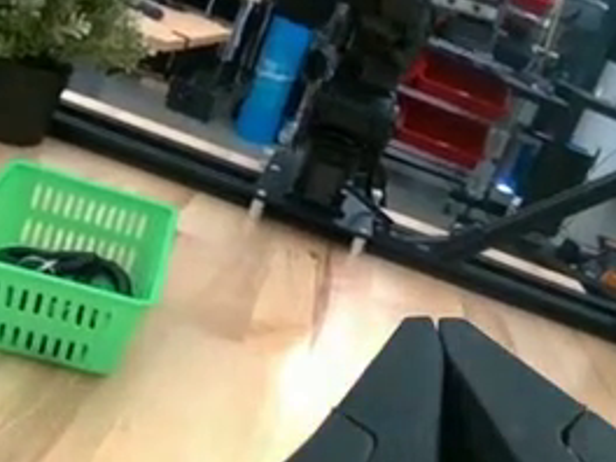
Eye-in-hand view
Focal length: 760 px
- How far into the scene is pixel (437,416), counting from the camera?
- I'd estimate 74mm.
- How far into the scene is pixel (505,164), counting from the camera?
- I'd estimate 4807mm.
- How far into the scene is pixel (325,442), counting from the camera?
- I'd estimate 69mm.
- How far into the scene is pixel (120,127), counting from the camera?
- I'd estimate 814mm.
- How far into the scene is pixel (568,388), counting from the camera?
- I'd estimate 639mm.
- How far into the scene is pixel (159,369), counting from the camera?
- I'd estimate 455mm.
